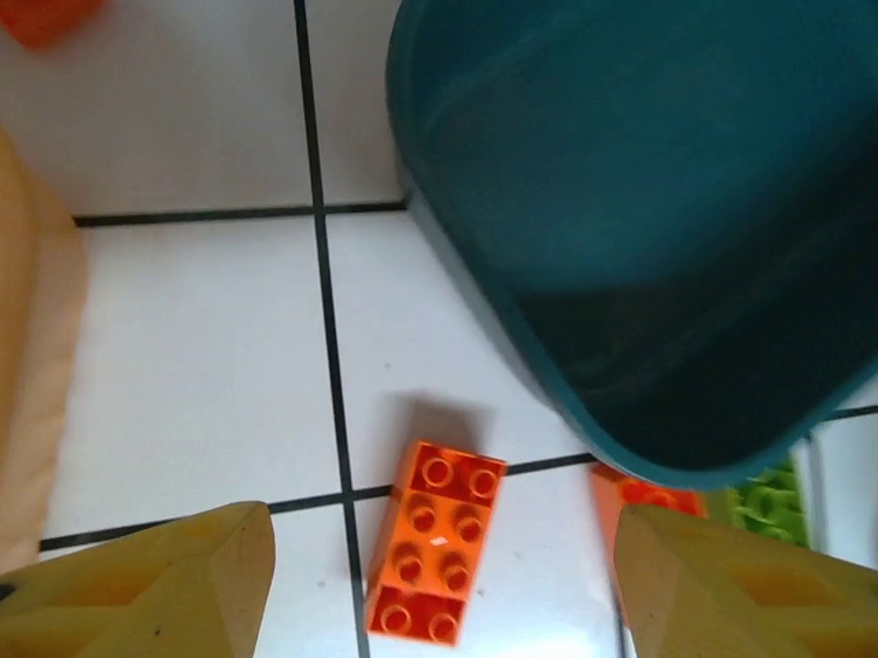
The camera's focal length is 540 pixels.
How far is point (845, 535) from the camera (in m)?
0.237
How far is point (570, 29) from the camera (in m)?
0.204
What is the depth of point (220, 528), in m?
0.079
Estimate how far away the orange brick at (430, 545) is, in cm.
18.0
